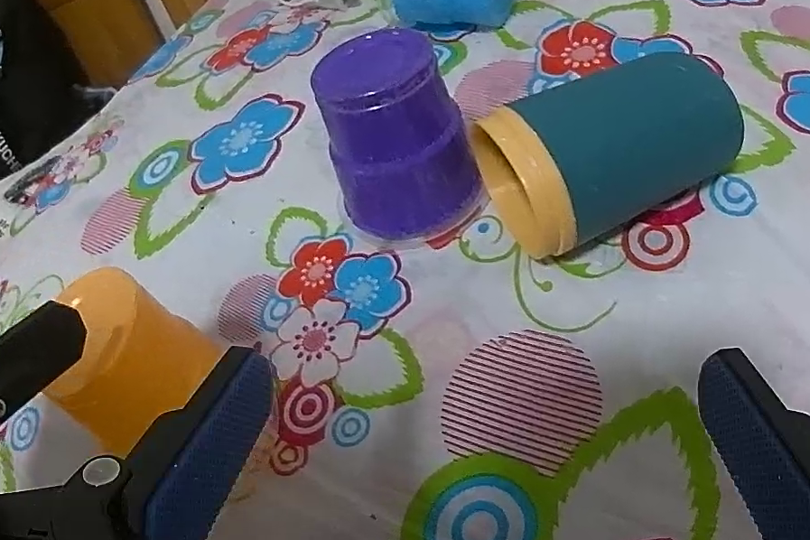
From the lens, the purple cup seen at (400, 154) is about 22cm away.
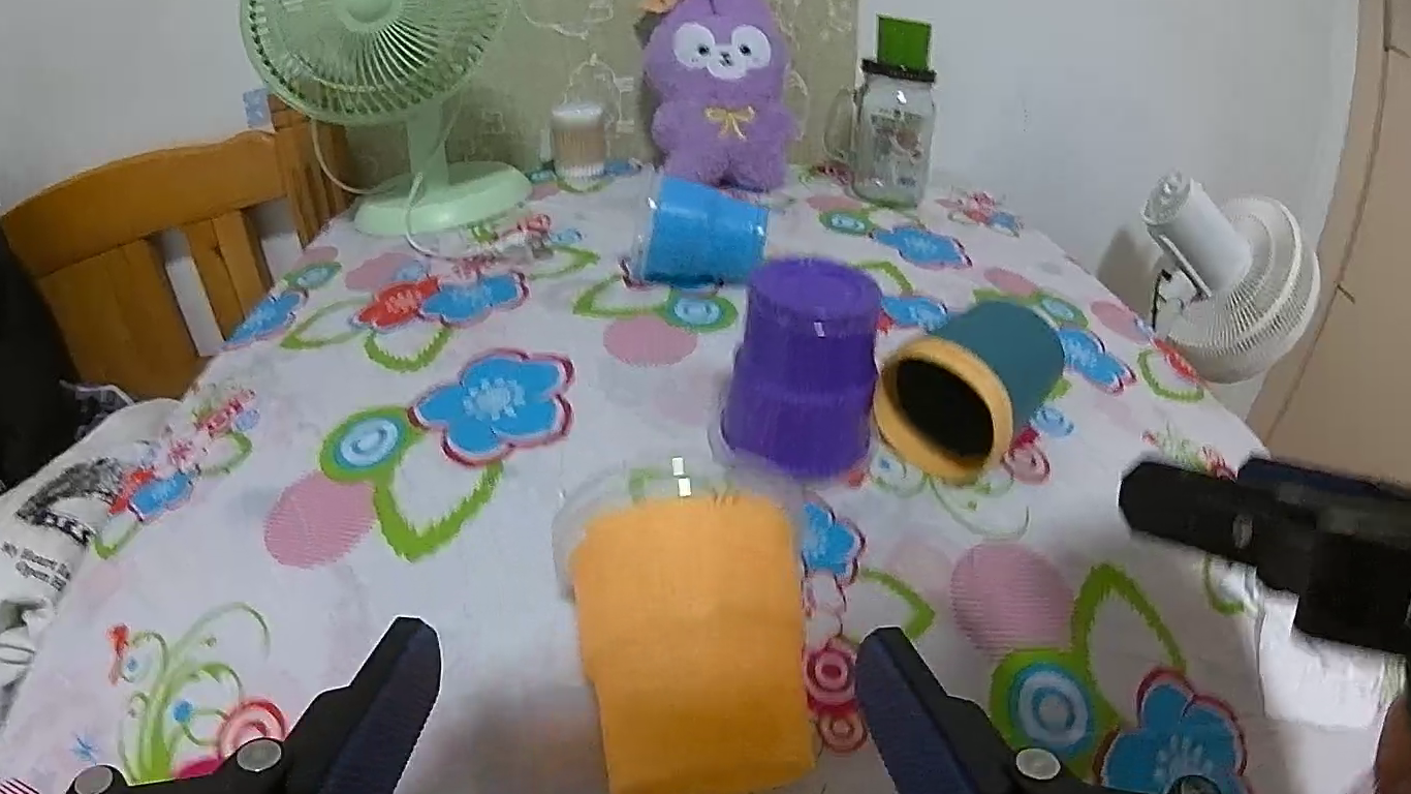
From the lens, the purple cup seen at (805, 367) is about 23cm away.
